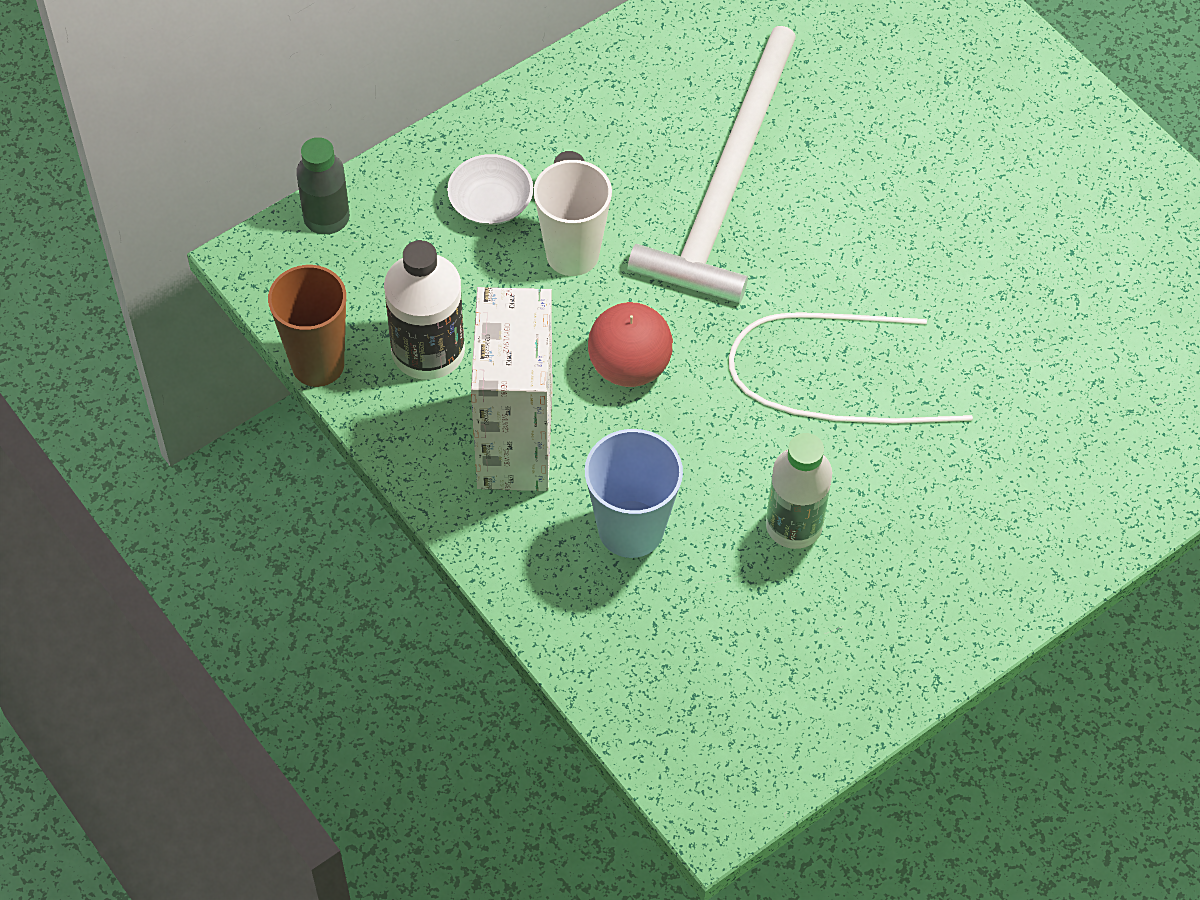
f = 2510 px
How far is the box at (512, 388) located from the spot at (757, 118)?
The 3D distance between the box at (512, 388) and the spot at (757, 118) comes to 48 cm.
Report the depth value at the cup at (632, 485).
Along the camera's viewing axis, the cup at (632, 485) is 221 cm out.
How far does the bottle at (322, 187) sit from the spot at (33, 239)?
The spot at (33, 239) and the bottle at (322, 187) sit about 94 cm from each other.
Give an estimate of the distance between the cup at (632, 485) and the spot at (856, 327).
Taking depth into account, the cup at (632, 485) and the spot at (856, 327) are 28 cm apart.
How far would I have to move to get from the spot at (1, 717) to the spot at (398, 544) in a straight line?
Going straight from the spot at (1, 717) to the spot at (398, 544) covers 49 cm.
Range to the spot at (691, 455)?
From the viewpoint of this photo, the spot at (691, 455) is 226 cm away.
